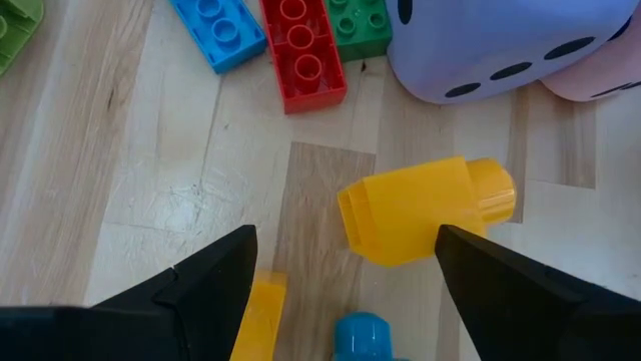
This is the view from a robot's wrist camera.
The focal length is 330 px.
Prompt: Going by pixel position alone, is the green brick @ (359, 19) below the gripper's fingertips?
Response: no

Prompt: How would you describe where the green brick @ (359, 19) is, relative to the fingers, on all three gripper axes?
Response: right by 7mm, up by 76mm and forward by 75mm

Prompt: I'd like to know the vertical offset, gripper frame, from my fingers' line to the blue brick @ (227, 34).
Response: up by 70mm

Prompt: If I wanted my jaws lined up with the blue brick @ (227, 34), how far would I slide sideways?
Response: left by 56mm

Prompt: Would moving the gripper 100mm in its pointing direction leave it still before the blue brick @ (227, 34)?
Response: no

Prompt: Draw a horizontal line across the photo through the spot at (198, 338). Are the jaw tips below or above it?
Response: above

